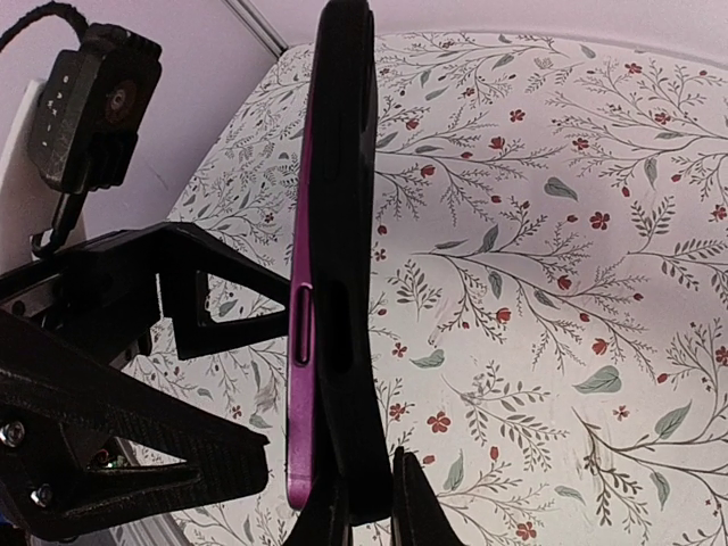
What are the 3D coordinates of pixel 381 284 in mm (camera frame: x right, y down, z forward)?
(14, 12, 344)

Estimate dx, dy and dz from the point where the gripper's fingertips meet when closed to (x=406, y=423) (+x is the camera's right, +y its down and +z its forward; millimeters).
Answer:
(30, 65, 188)

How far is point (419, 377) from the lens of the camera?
0.292 metres

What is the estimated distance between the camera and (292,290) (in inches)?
3.37

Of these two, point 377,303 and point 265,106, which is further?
point 265,106

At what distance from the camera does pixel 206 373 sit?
408 mm

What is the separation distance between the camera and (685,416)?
0.184 m

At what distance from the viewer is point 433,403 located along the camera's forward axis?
278 mm

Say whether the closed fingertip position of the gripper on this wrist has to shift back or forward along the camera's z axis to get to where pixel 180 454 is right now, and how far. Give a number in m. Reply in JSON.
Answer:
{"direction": "back", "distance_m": 0.022}

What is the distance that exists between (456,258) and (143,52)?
27.2 centimetres

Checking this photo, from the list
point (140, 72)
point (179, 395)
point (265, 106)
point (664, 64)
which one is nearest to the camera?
point (140, 72)

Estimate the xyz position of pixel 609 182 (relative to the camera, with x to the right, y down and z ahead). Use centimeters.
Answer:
(20.2, -7.4, 27.4)

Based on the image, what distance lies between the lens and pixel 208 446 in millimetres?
72

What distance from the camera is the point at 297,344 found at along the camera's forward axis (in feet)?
0.274

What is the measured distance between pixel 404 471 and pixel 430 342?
8.91 inches

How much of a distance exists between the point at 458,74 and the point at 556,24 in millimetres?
144

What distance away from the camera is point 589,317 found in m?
0.245

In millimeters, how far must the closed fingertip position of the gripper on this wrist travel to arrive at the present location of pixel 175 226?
134

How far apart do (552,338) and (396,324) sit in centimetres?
12.7

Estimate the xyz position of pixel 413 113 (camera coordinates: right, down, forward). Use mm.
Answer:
(54, -179, 414)

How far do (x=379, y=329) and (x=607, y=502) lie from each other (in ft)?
0.743

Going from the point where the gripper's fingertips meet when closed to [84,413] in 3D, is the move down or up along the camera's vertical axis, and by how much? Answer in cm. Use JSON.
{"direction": "up", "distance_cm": 2.2}

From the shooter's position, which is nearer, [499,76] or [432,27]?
[499,76]

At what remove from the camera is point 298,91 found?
1.838ft

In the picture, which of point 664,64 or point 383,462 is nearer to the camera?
point 383,462

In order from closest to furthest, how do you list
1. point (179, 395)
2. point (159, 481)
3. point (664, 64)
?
point (159, 481) → point (664, 64) → point (179, 395)

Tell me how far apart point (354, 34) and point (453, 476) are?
10.68 inches
